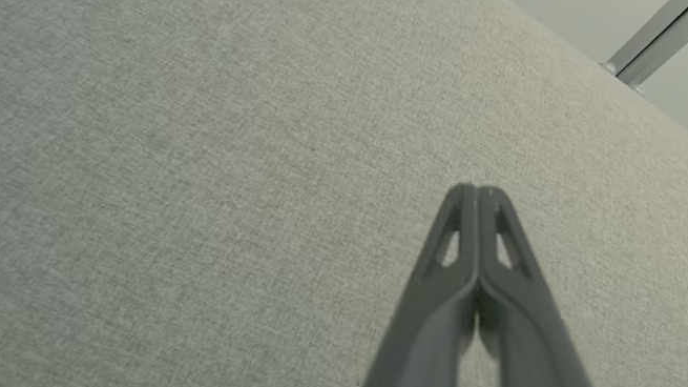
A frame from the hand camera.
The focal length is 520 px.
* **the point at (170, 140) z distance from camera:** 9 inches
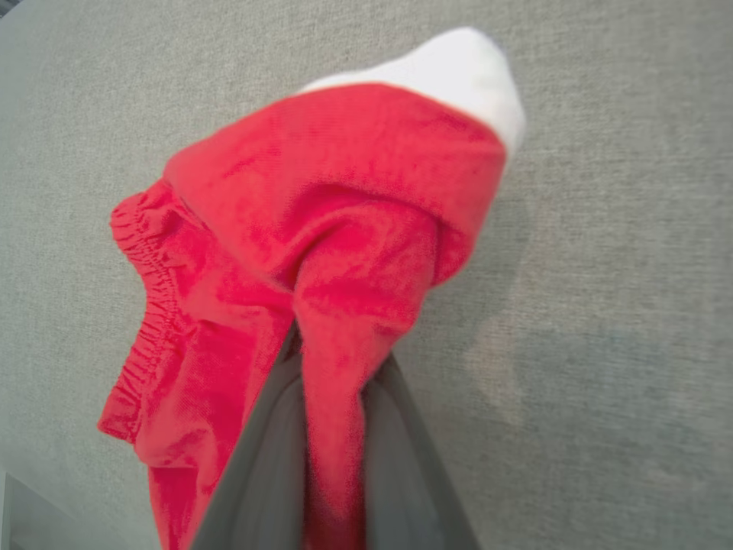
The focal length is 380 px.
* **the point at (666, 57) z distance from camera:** 5 inches
